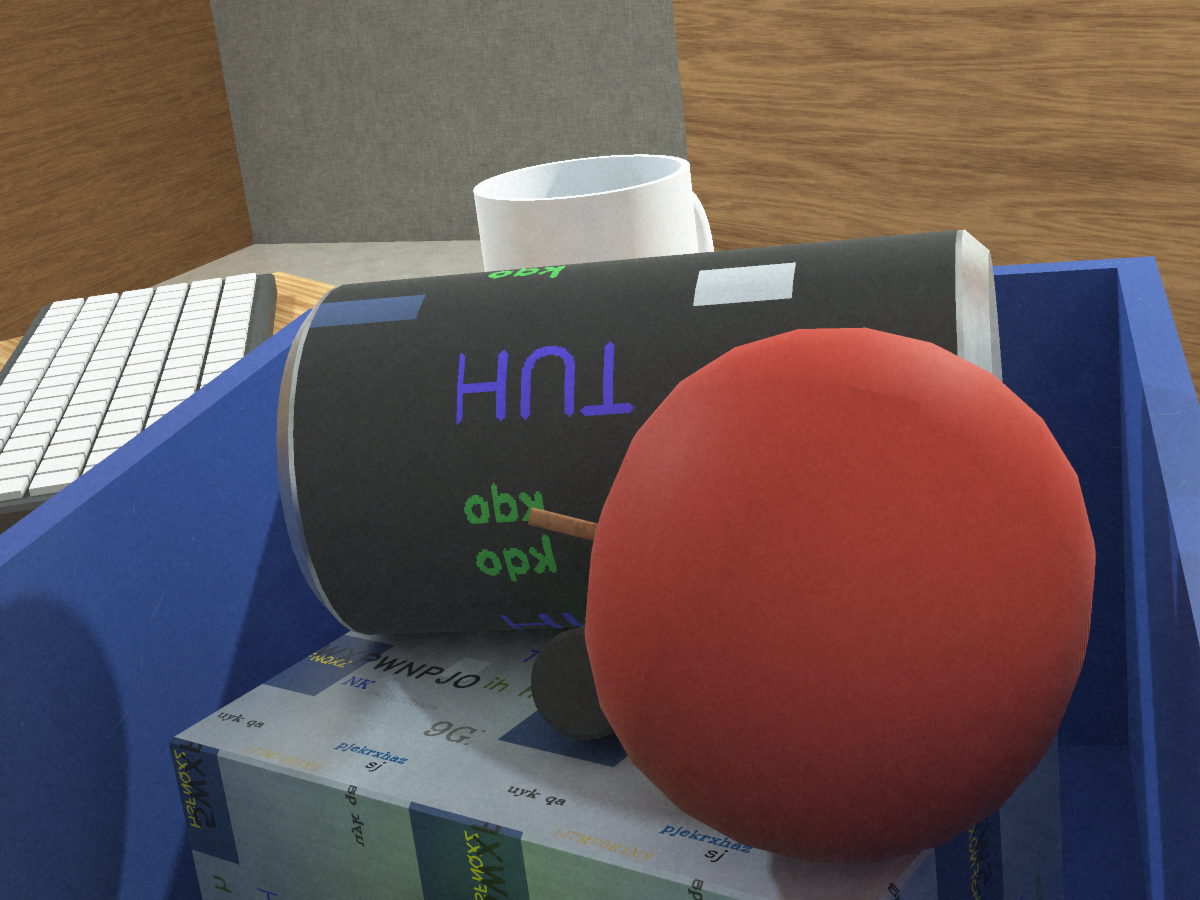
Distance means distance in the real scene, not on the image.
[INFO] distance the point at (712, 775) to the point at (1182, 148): 78.0 cm
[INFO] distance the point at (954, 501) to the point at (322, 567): 13.3 cm
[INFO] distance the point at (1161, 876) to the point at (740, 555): 14.3 cm
